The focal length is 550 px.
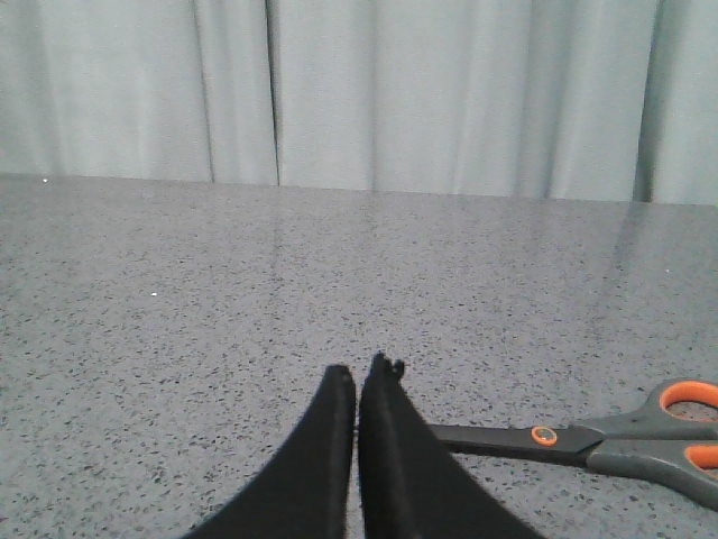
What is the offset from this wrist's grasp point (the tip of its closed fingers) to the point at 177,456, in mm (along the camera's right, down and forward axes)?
(-73, 52, 109)

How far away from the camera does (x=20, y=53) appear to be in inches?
21.74

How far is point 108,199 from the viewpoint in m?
0.53

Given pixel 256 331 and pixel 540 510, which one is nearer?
pixel 540 510

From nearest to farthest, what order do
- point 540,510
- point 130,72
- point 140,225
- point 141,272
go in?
1. point 540,510
2. point 141,272
3. point 140,225
4. point 130,72

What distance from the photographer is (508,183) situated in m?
0.60

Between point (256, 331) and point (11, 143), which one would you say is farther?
point (11, 143)

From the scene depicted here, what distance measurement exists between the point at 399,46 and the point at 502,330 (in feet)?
1.15

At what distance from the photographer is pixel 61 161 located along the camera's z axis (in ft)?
1.95

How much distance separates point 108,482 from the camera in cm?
21.1

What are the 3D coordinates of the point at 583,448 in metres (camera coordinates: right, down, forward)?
(0.093, 0.083, 0.230)

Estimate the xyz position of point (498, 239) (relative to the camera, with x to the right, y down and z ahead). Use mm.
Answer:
(120, -6, 480)

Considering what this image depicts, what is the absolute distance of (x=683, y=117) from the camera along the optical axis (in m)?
0.59

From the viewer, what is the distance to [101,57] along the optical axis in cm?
55.0

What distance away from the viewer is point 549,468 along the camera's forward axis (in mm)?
232

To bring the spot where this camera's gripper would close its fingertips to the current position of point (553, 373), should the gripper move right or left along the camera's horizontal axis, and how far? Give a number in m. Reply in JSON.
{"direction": "right", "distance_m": 0.103}

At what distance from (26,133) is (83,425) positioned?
1.499 ft

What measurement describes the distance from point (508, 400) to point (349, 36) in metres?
0.40

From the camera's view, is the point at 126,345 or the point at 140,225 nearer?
the point at 126,345

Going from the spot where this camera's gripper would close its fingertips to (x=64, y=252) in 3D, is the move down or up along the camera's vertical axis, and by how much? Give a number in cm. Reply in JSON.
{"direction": "up", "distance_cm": 2.9}

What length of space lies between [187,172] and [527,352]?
42.0cm

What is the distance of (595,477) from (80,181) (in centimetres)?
54.9

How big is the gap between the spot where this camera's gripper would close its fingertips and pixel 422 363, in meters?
0.18

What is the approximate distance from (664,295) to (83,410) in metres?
0.37

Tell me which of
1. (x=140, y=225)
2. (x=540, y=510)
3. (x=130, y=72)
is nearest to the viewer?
(x=540, y=510)

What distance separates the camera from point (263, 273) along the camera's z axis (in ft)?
1.29

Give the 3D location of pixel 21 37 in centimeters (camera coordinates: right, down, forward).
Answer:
(-33.1, -20.5, 54.6)
